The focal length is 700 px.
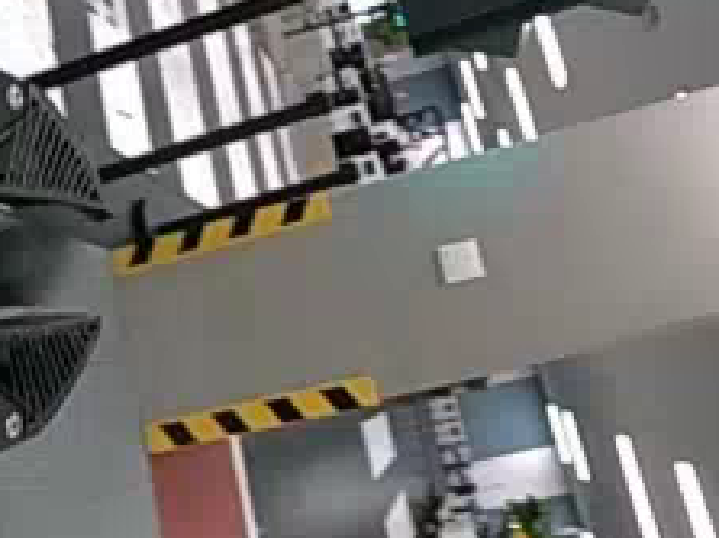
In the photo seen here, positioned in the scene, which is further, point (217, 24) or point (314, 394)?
point (314, 394)

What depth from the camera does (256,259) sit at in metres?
2.267

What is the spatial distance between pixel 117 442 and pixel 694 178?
1.871 metres

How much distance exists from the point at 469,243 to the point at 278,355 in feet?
2.259

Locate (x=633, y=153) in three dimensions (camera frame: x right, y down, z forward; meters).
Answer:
(0.816, -0.349, 2.132)

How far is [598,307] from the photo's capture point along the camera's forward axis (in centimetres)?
207.2

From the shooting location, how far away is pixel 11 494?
1.557 m

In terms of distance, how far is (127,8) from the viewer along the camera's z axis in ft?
10.058

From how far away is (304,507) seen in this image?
3589mm

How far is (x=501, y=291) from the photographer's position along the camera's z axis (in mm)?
2126

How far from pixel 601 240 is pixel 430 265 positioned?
0.507m

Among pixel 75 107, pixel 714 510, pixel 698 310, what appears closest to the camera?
pixel 698 310

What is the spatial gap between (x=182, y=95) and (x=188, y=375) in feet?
6.036

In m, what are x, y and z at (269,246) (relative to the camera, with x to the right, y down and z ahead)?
(-0.299, -0.073, 2.267)

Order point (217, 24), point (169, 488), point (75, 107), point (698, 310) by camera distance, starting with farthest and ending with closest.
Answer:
point (169, 488), point (75, 107), point (698, 310), point (217, 24)

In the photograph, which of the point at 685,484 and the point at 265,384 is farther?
the point at 685,484

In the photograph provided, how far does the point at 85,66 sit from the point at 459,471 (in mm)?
7292

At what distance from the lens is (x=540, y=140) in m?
2.188

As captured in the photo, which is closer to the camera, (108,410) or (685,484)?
(108,410)

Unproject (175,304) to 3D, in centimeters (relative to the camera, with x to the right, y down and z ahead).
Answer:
(-61.0, 11.8, 227.6)

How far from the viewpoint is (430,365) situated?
2.123m

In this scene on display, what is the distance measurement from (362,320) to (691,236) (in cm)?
98.8

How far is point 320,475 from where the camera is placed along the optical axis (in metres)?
3.957
